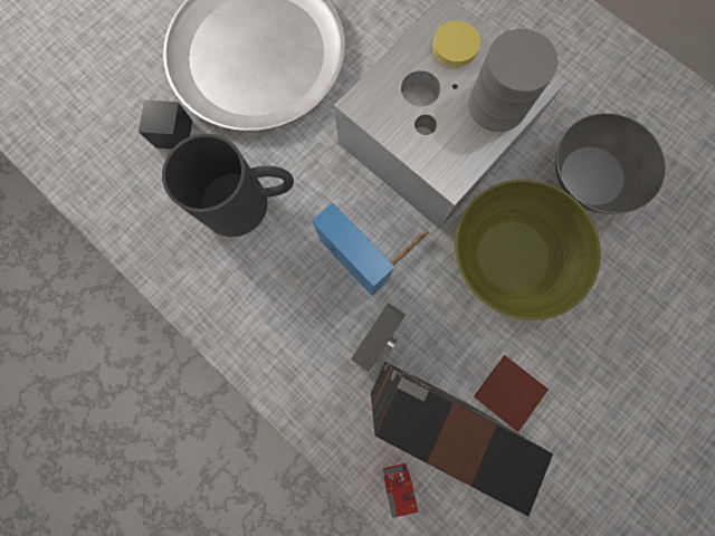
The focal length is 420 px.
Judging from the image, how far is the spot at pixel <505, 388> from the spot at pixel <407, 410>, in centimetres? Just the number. 22.4
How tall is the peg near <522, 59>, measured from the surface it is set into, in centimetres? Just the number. 6.3
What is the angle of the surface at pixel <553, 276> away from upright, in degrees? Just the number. 45
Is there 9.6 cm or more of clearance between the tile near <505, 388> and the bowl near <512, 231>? Nope
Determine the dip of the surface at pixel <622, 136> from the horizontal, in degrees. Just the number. 58
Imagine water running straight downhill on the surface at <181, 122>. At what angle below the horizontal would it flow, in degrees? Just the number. 90
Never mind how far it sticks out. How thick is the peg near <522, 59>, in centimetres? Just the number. 5.4
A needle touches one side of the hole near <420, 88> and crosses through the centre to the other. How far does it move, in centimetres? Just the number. 3.7
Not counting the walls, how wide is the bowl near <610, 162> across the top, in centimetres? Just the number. 10.5
